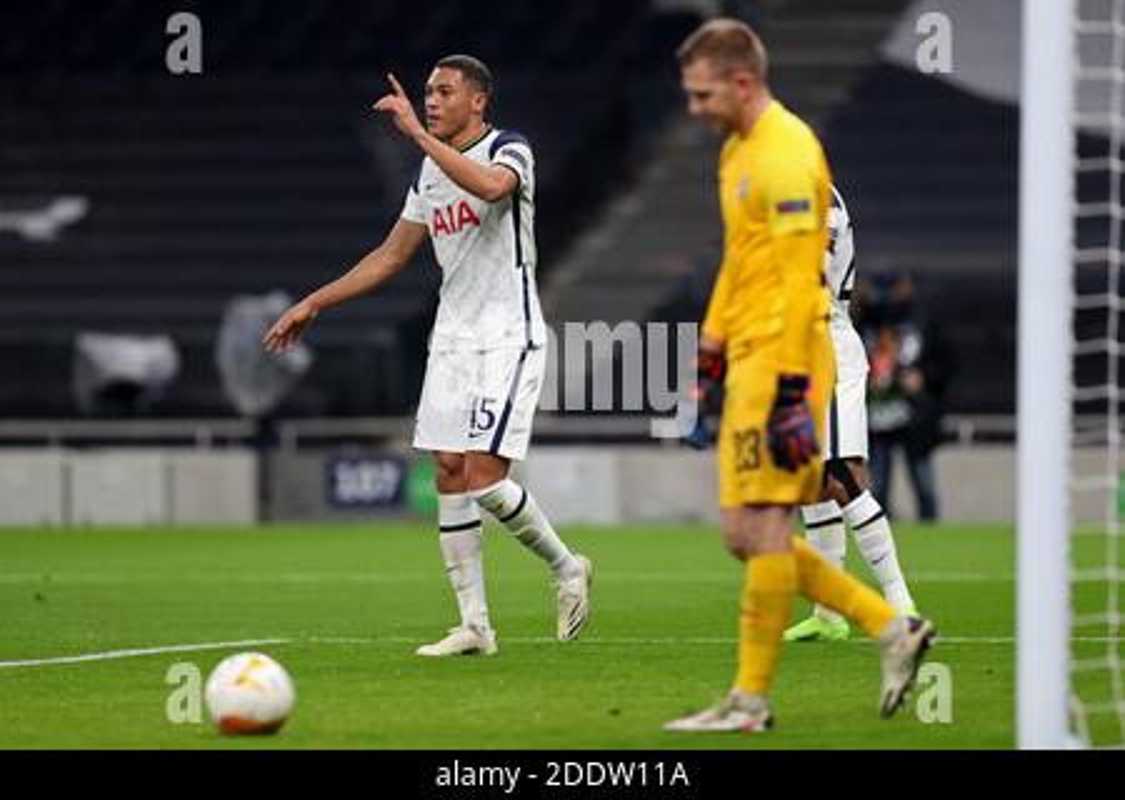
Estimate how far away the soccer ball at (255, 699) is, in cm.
1380.5
